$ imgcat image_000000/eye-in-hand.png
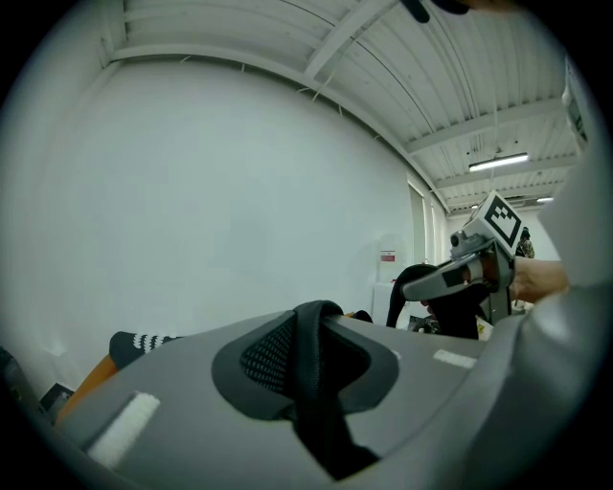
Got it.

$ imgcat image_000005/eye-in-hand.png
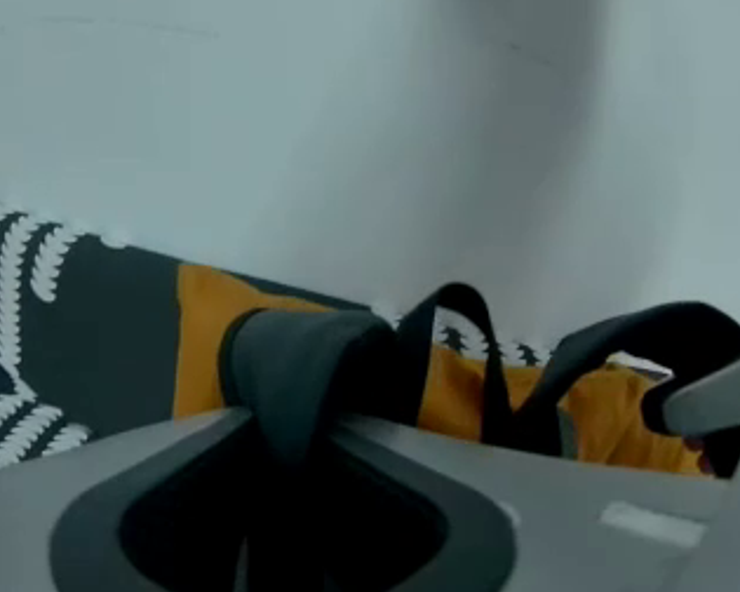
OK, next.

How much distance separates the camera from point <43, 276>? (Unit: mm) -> 361 mm
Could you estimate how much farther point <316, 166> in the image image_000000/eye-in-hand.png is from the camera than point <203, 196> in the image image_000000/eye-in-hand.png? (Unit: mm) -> 435 mm
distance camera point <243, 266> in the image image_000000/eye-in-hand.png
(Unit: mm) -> 815 mm
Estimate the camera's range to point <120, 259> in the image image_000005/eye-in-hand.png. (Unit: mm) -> 400 mm
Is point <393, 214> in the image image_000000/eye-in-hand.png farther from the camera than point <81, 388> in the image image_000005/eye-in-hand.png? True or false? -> True
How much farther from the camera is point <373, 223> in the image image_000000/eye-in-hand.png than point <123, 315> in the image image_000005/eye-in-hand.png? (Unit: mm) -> 1116 mm
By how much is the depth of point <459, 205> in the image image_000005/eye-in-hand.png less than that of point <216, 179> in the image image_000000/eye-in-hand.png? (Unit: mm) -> 302 mm
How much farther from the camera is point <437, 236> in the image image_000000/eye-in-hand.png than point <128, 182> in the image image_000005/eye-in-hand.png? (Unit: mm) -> 3284 mm
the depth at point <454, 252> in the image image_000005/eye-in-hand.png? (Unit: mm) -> 485 mm
